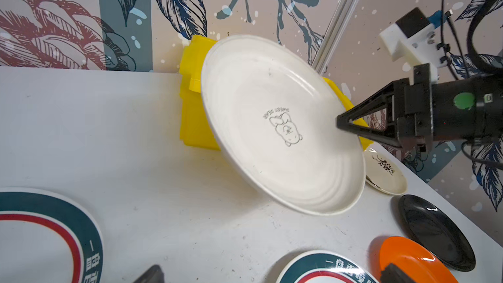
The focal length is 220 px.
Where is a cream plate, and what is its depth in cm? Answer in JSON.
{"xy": [385, 175], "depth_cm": 53.4}
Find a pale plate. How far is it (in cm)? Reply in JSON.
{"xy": [271, 105], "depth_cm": 24.0}
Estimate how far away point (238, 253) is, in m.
0.27
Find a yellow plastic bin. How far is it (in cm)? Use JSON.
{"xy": [195, 133], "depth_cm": 36.3}
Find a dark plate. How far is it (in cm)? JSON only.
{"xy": [433, 230], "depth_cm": 43.7}
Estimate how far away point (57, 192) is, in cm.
24.6
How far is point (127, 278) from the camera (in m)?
0.21
